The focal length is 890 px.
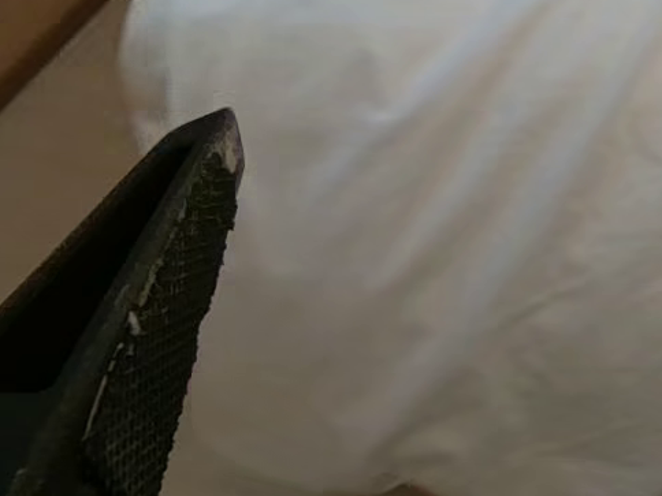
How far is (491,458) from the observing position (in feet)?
2.158

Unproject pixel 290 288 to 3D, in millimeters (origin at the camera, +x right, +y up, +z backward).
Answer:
(-25, -28, -663)

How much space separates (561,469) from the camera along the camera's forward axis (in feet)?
2.090

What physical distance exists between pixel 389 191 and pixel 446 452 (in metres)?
0.212

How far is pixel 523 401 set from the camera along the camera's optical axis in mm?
619

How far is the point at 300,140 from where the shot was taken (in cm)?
61.5

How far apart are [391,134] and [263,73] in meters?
0.099

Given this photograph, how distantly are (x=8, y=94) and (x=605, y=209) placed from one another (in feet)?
3.792

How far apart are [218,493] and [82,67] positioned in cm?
80.4

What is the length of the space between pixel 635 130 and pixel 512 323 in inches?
6.10

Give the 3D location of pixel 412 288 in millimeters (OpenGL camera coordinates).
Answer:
(58, -27, -617)

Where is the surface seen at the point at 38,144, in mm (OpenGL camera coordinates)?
(-419, 158, -1402)

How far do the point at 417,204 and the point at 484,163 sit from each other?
0.053m

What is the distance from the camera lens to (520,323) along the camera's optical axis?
0.592m

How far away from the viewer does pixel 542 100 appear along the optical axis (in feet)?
1.822

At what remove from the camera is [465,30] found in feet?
1.922

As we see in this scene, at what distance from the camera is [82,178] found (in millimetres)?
1341

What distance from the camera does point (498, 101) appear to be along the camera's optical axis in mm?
570
